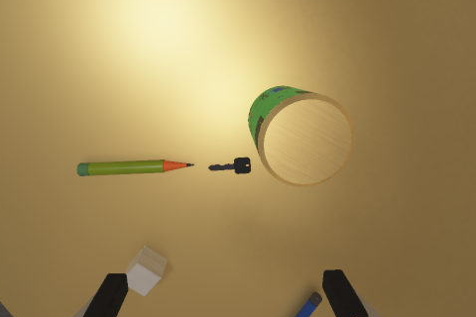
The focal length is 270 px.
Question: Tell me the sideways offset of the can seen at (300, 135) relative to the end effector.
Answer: 2.2 inches right.

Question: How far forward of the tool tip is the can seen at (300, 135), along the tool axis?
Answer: About 3.6 inches.

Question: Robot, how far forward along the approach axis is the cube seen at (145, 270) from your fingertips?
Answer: About 6.7 inches.

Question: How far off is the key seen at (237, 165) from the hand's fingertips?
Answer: About 7.9 inches.

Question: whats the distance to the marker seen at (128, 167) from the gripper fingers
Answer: About 8.6 inches.

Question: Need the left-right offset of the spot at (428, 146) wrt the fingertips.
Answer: 9.5 inches right.

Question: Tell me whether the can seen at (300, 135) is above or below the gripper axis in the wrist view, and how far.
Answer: 1.9 inches up.

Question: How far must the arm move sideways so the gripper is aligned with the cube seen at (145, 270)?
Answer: 3.8 inches left.

